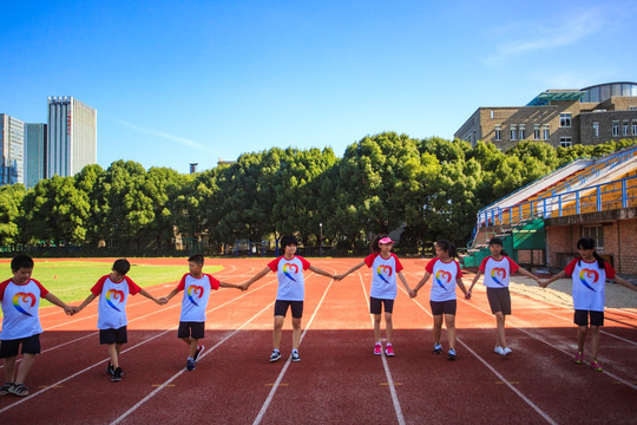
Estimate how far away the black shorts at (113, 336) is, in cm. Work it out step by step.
Endpoints: (99, 339), (127, 334)
True size ≈ 37.6 cm
Apparent size = √((127 − 99)² + (339 − 334)²) = 28 px
Focal length ≈ 420 px
Depth = focal length × true size ÷ apparent size = 420 × 37.6 ÷ 28 = 564.0 cm
